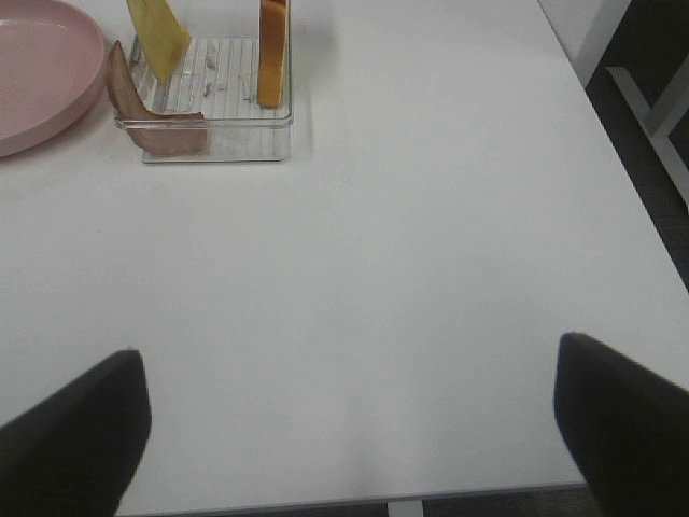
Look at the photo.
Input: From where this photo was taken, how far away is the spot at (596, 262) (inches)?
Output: The spot at (596, 262) sits about 16.0in away.
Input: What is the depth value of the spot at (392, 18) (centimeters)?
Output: 57.6cm or so.
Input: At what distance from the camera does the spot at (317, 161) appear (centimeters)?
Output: Approximately 45.3cm.
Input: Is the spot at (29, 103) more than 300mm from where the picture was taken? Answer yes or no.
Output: Yes.
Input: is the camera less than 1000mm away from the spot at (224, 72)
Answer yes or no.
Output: Yes.
